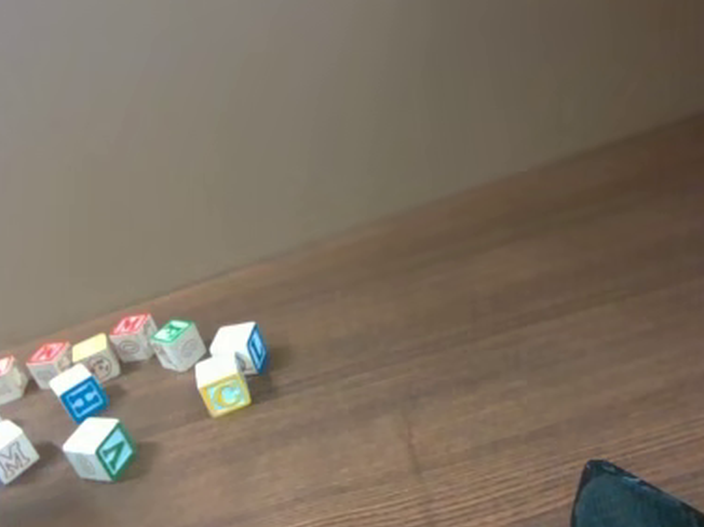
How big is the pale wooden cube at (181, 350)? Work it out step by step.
Physical size ≈ 4.1 cm
Opposite edges: (167, 322), (189, 367)
Apparent size = √((189 - 167)² + (367 - 322)²) = 50 px
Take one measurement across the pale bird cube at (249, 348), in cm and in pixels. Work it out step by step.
Physical size ≈ 4.1 cm
Opposite edges: (219, 332), (266, 357)
Apparent size = √((266 - 219)² + (357 - 332)²) = 53 px
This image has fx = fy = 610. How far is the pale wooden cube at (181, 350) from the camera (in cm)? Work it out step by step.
Depth = focal length · physical size / apparent size = 610 · 4.1 / 50 = 50.0 cm
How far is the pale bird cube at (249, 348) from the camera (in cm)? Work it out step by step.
Depth = focal length · physical size / apparent size = 610 · 4.1 / 53 = 47.2 cm
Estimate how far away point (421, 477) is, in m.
0.322
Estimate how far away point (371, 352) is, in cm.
43.4
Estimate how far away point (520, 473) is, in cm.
30.5
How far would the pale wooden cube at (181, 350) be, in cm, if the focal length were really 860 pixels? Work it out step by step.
Depth = focal length · physical size / apparent size = 860 · 4.1 / 50 = 70.5 cm
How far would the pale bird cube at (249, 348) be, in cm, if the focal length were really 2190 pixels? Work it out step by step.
Depth = focal length · physical size / apparent size = 2190 · 4.1 / 53 = 169.4 cm
